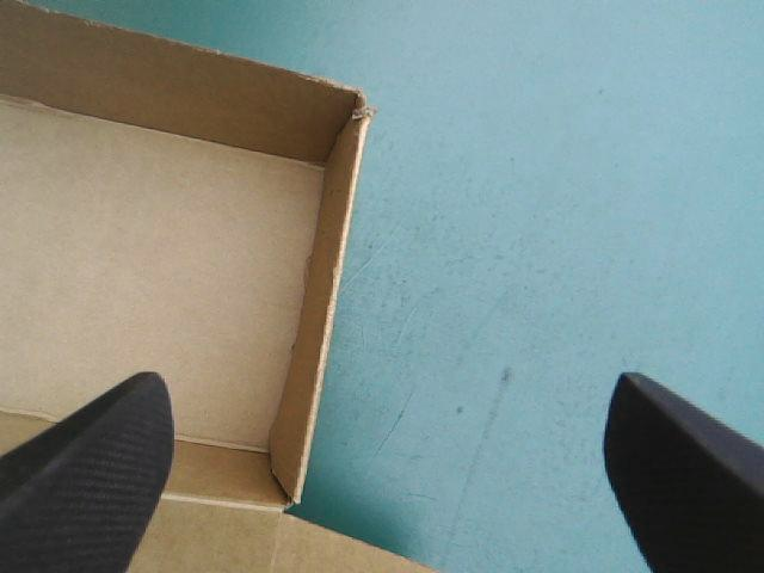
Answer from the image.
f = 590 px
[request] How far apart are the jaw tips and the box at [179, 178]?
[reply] 28.2 centimetres
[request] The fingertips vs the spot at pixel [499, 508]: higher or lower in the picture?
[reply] higher
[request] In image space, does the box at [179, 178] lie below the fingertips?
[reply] no
